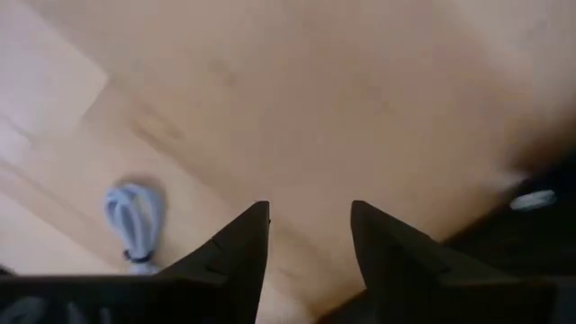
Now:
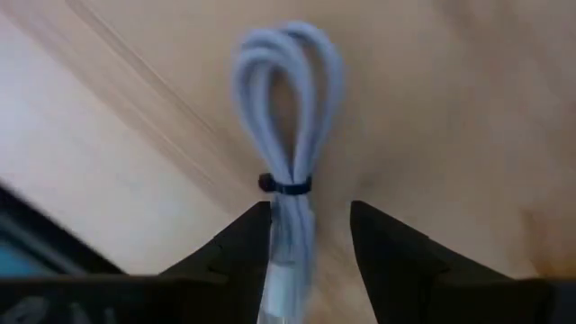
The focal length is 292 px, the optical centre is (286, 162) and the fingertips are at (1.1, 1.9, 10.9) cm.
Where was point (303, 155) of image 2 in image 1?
[142, 245]
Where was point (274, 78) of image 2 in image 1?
[123, 210]
